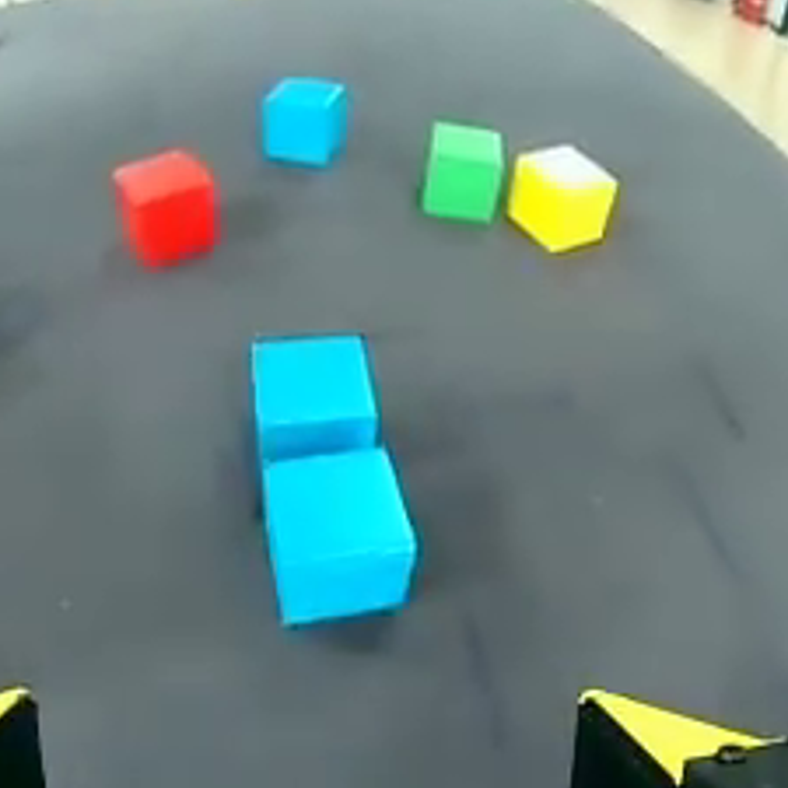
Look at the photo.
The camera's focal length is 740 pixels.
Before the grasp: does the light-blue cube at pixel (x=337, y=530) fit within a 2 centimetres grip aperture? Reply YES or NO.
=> NO.
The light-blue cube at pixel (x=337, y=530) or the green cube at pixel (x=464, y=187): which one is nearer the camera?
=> The light-blue cube.
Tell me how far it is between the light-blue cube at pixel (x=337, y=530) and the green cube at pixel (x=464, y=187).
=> Approx. 18 centimetres.
